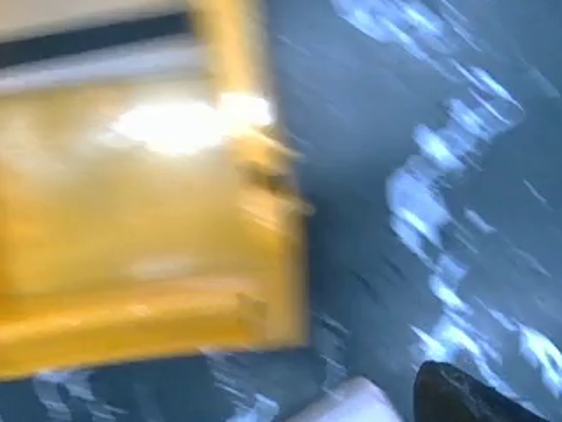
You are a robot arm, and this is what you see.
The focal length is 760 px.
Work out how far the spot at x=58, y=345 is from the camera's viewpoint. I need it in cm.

25.2 cm

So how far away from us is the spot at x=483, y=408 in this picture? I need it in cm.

11.2 cm

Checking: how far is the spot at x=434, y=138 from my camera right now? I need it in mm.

281 mm

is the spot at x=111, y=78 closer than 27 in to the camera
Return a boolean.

True

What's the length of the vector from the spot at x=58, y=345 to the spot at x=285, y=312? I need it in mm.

78 mm

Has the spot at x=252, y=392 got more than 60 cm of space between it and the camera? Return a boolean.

False

